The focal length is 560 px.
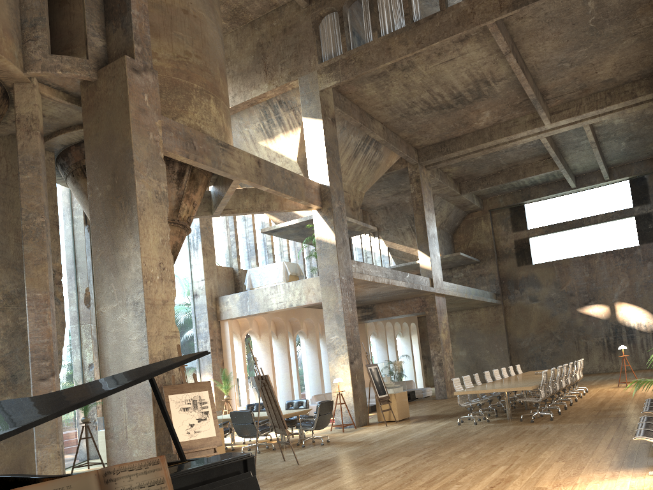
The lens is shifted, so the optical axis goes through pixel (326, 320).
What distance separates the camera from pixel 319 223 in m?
14.6

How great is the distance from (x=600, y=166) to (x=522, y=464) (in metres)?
20.5

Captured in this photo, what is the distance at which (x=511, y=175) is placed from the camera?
80.6 feet

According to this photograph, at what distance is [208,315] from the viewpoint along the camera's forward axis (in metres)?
16.6

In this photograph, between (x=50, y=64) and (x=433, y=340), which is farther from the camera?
(x=433, y=340)

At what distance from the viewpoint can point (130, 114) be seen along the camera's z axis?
326 inches

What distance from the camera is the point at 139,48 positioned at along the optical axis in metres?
8.60

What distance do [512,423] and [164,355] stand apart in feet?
24.1

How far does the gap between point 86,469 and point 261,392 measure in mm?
4634

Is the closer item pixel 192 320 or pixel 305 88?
pixel 305 88

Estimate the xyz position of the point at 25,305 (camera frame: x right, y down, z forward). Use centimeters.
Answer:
(-546, -28, 1016)

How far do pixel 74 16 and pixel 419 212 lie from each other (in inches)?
529

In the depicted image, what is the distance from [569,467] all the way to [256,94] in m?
13.0

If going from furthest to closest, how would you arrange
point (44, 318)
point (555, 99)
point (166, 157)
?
1. point (555, 99)
2. point (166, 157)
3. point (44, 318)

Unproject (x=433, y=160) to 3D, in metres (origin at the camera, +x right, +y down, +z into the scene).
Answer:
(4.01, -5.97, 20.89)

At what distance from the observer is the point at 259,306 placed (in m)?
16.1

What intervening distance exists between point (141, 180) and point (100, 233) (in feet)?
3.51

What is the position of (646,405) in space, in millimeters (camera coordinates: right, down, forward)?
(5091, 1347, 8921)

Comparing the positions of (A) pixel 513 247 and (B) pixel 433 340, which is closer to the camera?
(B) pixel 433 340

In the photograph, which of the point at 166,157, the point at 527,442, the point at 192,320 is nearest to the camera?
the point at 527,442

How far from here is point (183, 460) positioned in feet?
5.81

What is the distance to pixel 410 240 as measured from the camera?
90.3ft

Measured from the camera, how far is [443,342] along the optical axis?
67.9 ft
